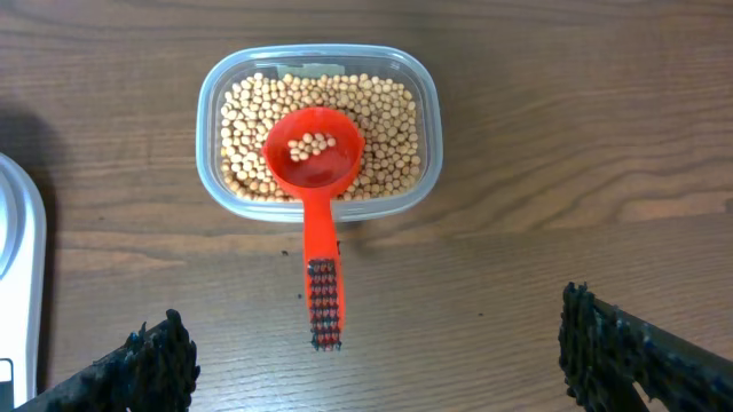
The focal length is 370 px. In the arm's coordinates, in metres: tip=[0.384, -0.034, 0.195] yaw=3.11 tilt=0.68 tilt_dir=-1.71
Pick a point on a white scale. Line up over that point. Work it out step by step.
White scale: at (21, 205)
Spot straight below the gripper: (345, 316)
Gap right in the image ≈ -0.233 m
Gap up in the image ≈ 0.073 m
Image right, in the arm's axes = (cos(yaw), sin(yaw)) = (cos(3.11), sin(3.11)) = (-1.000, 0.032)
Image up, in the arm's axes = (-sin(yaw), cos(yaw)) = (-0.032, -1.000)
Move = gap right × image right + gap up × image up = -0.233 × (-1.000, 0.032) + 0.073 × (-0.032, -1.000) = (0.231, -0.080) m
New position = tip + move = (0.384, -0.034) + (0.231, -0.080) = (0.615, -0.114) m
Distance to move = √(0.231² + (-0.080)²) = 0.244 m
Lined up before moving (within 0.02 m)? 0.244 ≥ 0.02, so no
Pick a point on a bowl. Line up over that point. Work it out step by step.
Bowl: at (306, 61)
Spot straight below the gripper: (345, 316)
Gap right in the image ≈ -0.030 m
Gap up in the image ≈ 0.170 m
Image right, in the arm's axes = (cos(yaw), sin(yaw)) = (cos(3.11), sin(3.11)) = (-1.000, 0.032)
Image up, in the arm's axes = (-sin(yaw), cos(yaw)) = (-0.032, -1.000)
Move = gap right × image right + gap up × image up = -0.030 × (-1.000, 0.032) + 0.170 × (-0.032, -1.000) = (0.025, -0.171) m
New position = tip + move = (0.384, -0.034) + (0.025, -0.171) = (0.409, -0.205) m
Distance to move = √(0.025² + (-0.171)²) = 0.173 m
Lined up before moving (within 0.02 m)? 0.173 ≥ 0.02, so no
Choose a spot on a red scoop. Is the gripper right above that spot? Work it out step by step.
Red scoop: at (316, 177)
Spot straight below the gripper: (345, 316)
Gap right in the image ≈ -0.021 m
Gap up in the image ≈ 0.090 m
Image right, in the arm's axes = (cos(yaw), sin(yaw)) = (cos(3.11), sin(3.11)) = (-1.000, 0.032)
Image up, in the arm's axes = (-sin(yaw), cos(yaw)) = (-0.032, -1.000)
Move = gap right × image right + gap up × image up = -0.021 × (-1.000, 0.032) + 0.090 × (-0.032, -1.000) = (0.018, -0.091) m
New position = tip + move = (0.384, -0.034) + (0.018, -0.091) = (0.402, -0.125) m
Distance to move = √(0.018² + (-0.091)²) = 0.093 m
Lined up (within 0.02 m)? 0.093 ≥ 0.02, so no
